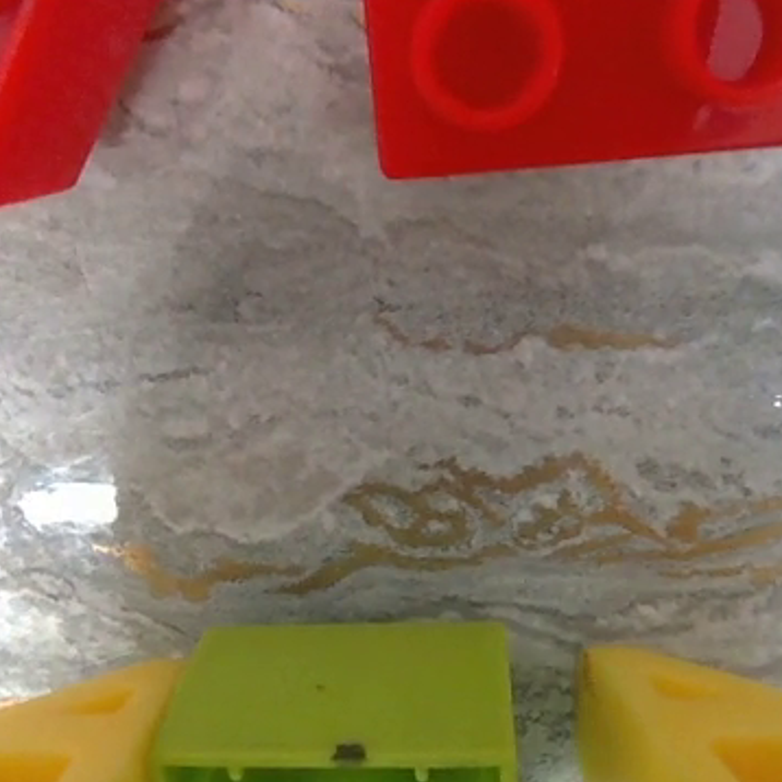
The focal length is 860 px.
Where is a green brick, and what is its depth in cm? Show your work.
Pixel: (330, 756)
Edge pixels: (153, 757), (514, 757)
Span in pixels = 514 - 153 = 361 px
Actual span: about 3.2 cm
Depth = focal length * actual span / span in pixels = 860 * 3.2 / 361 = 7.6 cm
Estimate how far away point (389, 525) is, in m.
0.089
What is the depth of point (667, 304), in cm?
7.9
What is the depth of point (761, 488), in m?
0.084
